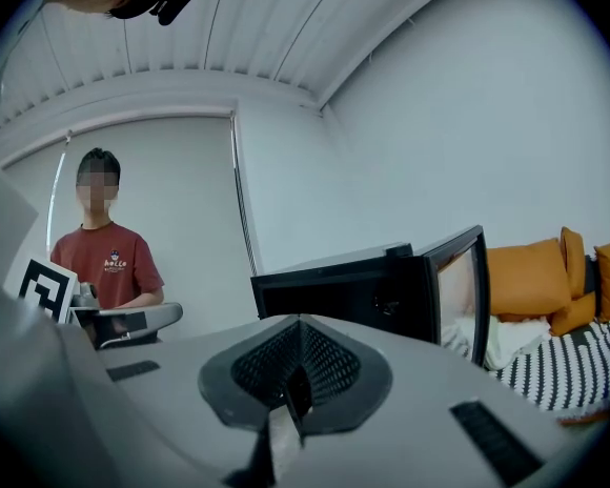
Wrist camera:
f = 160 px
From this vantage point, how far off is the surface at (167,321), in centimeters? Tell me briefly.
The surface at (167,321) sits 15.5 cm from the camera.

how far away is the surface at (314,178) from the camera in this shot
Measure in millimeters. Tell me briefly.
The surface at (314,178) sits 1342 mm from the camera.

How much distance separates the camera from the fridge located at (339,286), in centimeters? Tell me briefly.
The fridge located at (339,286) sits 30.0 cm from the camera.

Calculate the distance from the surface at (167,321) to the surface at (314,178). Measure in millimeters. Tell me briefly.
The distance from the surface at (167,321) to the surface at (314,178) is 1392 mm.

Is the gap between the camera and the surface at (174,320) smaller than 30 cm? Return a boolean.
true

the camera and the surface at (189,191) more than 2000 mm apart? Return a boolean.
false

